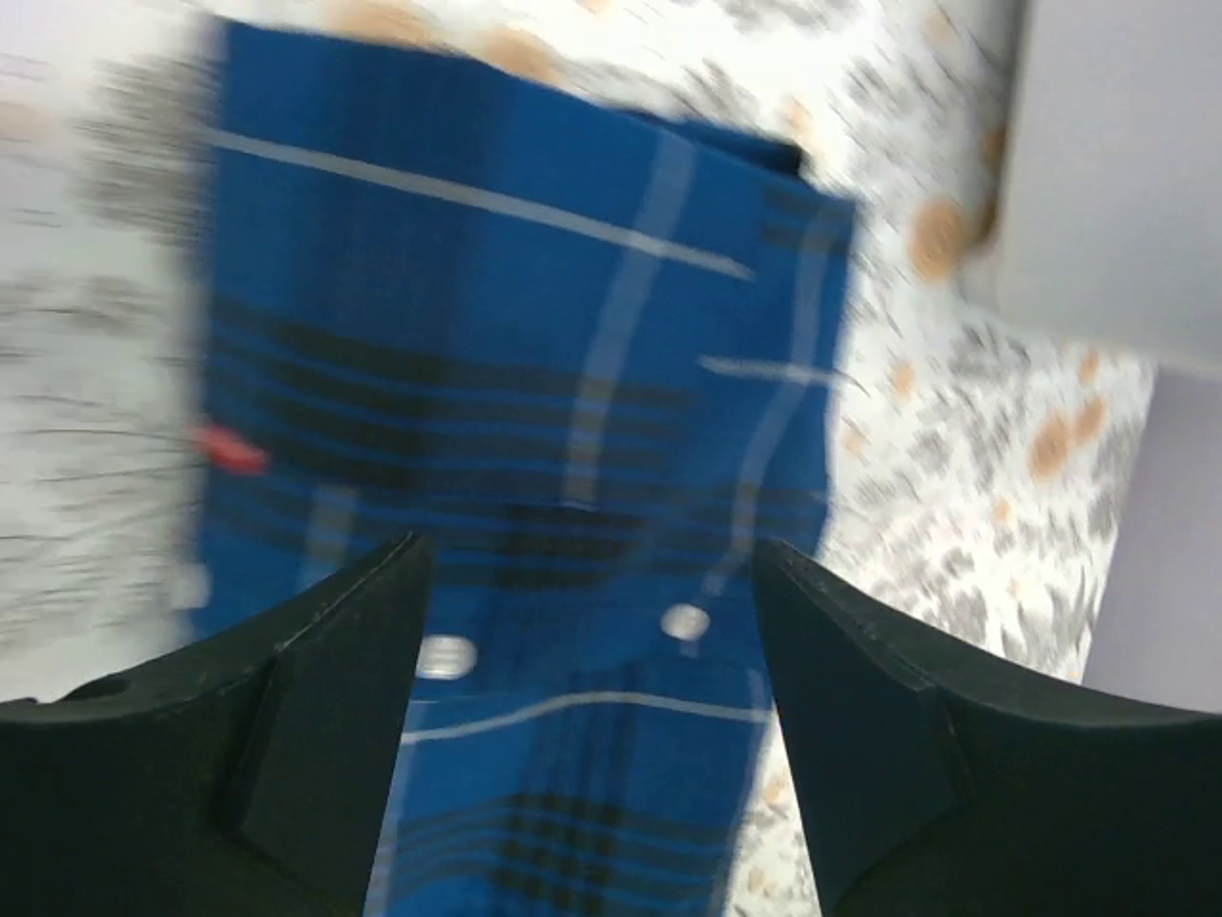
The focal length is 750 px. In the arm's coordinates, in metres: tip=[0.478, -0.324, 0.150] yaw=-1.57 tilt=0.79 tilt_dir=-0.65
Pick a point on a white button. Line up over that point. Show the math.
White button: at (447, 658)
Where the gripper would land: (487, 489)
Gap right in the image ~ -0.011 m
Gap up in the image ~ -0.047 m
Image right, in the arm's axes = (cos(yaw), sin(yaw)) = (cos(-1.57), sin(-1.57)) = (0.001, -1.000)
Image up, in the arm's axes = (-sin(yaw), cos(yaw)) = (1.000, 0.001)
Move = gap right * image right + gap up * image up = -0.011 * (0.001, -1.000) + (-0.047) * (1.000, 0.001) = (-0.047, 0.011) m
Target = tip + move = (0.478, -0.324) + (-0.047, 0.011) = (0.431, -0.313) m
Length of the move = sqrt((-0.047)**2 + 0.011**2) = 0.048 m
Already lined up (within 0.02 m)? 0.048 >= 0.02, so no
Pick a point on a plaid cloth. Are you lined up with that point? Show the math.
Plaid cloth: at (524, 323)
Where the gripper would land: (487, 489)
Gap right in the image ~ 0.009 m
Gap up in the image ~ 0.042 m
Image right, in the arm's axes = (cos(yaw), sin(yaw)) = (cos(-1.57), sin(-1.57)) = (0.001, -1.000)
Image up, in the arm's axes = (-sin(yaw), cos(yaw)) = (1.000, 0.001)
Move = gap right * image right + gap up * image up = 0.009 * (0.001, -1.000) + 0.042 * (1.000, 0.001) = (0.042, -0.009) m
Target = tip + move = (0.478, -0.324) + (0.042, -0.009) = (0.520, -0.333) m
Length of the move = sqrt(0.042**2 + (-0.009)**2) = 0.043 m
Lined up (within 0.02 m)? 0.043 >= 0.02, so no
